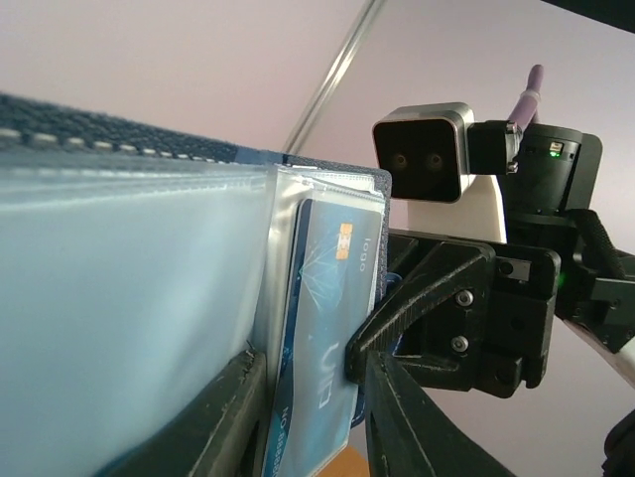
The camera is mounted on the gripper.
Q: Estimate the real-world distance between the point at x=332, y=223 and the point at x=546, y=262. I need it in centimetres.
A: That's roughly 11.8 centimeters.
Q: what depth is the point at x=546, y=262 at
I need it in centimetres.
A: 17.0 centimeters, roughly.
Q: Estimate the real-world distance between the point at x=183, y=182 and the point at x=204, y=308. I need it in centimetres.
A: Roughly 2.6 centimeters.
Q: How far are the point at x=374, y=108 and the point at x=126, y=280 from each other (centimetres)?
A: Somewhere around 85.7 centimeters.
